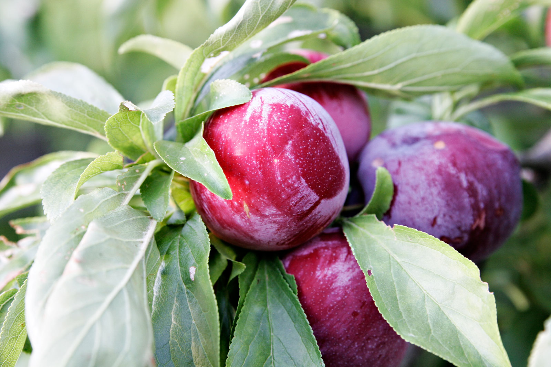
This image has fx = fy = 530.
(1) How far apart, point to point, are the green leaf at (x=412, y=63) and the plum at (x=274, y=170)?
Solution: Looks like 81 mm.
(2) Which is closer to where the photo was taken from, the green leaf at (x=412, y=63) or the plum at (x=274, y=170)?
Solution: The plum sits closer.
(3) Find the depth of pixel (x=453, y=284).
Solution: Roughly 160 mm from the viewpoint.
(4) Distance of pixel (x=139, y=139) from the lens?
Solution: 174 mm or so.
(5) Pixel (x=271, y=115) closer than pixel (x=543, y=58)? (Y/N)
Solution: Y
